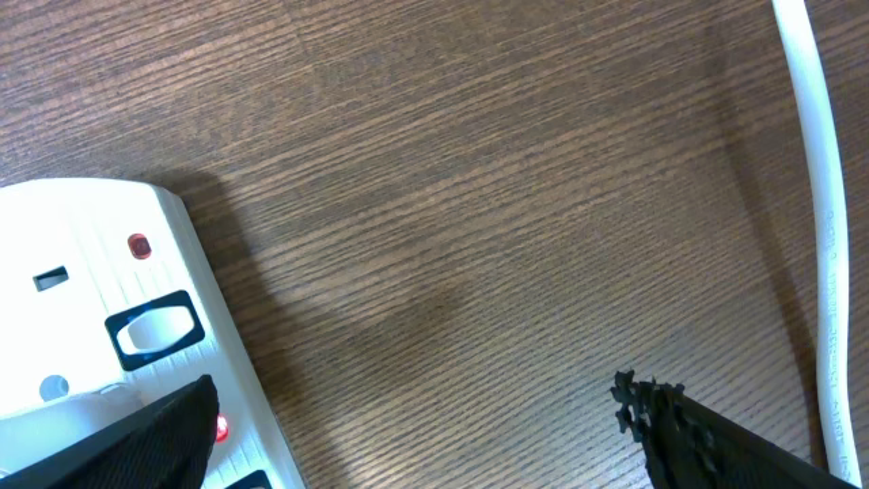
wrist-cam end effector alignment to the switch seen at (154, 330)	7 cm to the left, then 0 cm up
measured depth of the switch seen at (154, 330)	12 cm
